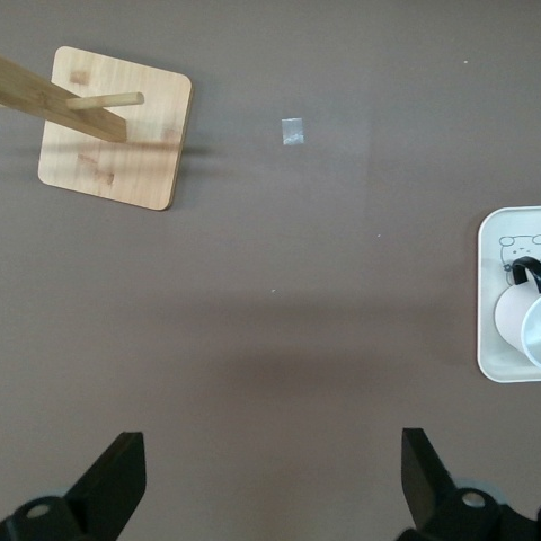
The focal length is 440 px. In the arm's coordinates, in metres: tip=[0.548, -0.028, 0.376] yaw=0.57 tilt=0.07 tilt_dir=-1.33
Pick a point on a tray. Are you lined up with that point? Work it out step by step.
Tray: pixel (491, 293)
Going straight down, the gripper lands at: (302, 278)
Gap right in the image ≈ 0.233 m
Gap up in the image ≈ -0.024 m
Image right, in the arm's axes = (cos(yaw), sin(yaw)) = (cos(0.57), sin(0.57)) = (0.842, 0.540)
Image up, in the arm's axes = (-sin(yaw), cos(yaw)) = (-0.540, 0.842)
Move = gap right · image right + gap up · image up = 0.233 · (0.842, 0.540) + (-0.024) · (-0.540, 0.842) = (0.209, 0.106) m
New position = tip + move = (0.548, -0.028) + (0.209, 0.106) = (0.757, 0.078) m
Length of the move = √(0.209² + 0.106²) = 0.234 m
Lined up (within 0.02 m)? 0.234 ≥ 0.02, so no
